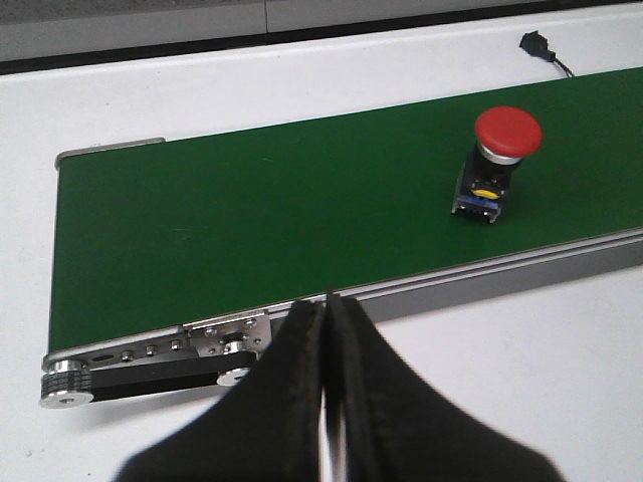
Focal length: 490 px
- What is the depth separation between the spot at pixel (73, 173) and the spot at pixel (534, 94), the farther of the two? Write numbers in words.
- Six centimetres
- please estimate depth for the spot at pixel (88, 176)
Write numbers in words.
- Thirty-five centimetres
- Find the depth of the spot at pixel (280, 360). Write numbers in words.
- Nine centimetres
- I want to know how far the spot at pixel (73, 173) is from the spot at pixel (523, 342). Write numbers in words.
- Thirty-five centimetres
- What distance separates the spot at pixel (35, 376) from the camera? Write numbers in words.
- Thirty-five centimetres
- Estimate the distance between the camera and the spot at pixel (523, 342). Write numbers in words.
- Thirty-seven centimetres
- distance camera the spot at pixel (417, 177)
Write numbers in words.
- Thirty-six centimetres
